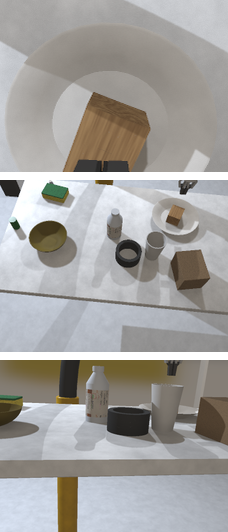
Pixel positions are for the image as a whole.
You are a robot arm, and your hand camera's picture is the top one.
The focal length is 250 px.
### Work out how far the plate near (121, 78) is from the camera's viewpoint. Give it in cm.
23.7 cm

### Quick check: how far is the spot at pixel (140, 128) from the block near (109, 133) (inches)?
1.0 in

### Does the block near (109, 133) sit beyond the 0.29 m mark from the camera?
No

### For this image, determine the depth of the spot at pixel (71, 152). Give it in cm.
20.5 cm

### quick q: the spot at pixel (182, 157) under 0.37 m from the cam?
Yes

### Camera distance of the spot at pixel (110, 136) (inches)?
7.9 in

